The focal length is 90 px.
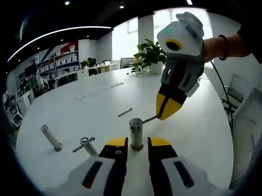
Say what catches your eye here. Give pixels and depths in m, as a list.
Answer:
- grey upright metal pin (136,132): 0.120 m

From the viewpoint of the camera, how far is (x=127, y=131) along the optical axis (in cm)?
18.8

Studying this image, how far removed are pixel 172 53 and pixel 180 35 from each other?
0.048 m

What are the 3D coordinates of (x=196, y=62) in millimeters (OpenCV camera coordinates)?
(104, -65, 111)

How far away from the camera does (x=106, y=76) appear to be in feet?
2.508

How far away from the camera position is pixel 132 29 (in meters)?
2.633

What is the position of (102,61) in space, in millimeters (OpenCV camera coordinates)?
(-1571, -1812, 3610)

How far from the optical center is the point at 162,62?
65.9 centimetres

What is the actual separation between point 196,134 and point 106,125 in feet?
0.736

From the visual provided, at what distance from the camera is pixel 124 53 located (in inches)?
132.75

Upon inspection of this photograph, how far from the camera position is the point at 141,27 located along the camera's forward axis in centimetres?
222.7

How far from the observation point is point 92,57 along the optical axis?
173.61 inches

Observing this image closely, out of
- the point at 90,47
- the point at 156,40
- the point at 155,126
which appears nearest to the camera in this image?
the point at 155,126

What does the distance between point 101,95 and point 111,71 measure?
2.602ft

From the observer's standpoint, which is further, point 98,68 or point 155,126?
point 98,68

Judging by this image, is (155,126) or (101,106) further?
(101,106)

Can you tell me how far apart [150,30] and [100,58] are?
148.74 inches

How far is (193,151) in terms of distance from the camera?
0.392 ft
